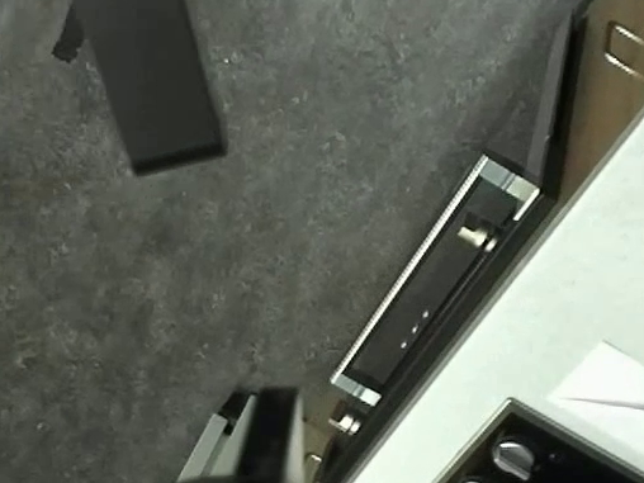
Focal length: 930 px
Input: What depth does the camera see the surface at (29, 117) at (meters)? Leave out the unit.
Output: 2.12
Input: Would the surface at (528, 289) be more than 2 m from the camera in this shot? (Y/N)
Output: N.
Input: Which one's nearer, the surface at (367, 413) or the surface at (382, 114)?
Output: surface at (367, 413)
